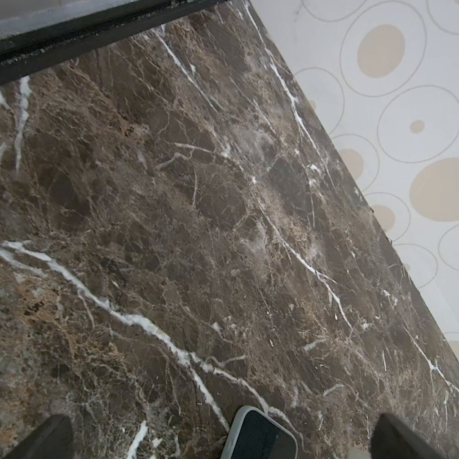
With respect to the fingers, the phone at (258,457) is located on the right.
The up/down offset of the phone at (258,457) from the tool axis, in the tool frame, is 6.4 in down.
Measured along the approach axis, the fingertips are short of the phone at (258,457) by 3.6 in.
